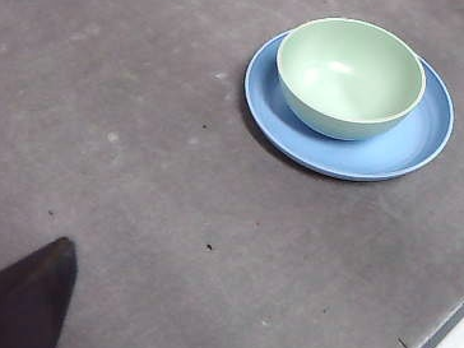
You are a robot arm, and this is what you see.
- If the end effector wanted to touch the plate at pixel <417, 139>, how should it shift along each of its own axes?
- 11.4 centimeters right, 14.1 centimeters down and 38.8 centimeters forward
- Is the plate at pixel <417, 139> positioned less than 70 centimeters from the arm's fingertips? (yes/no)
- Yes
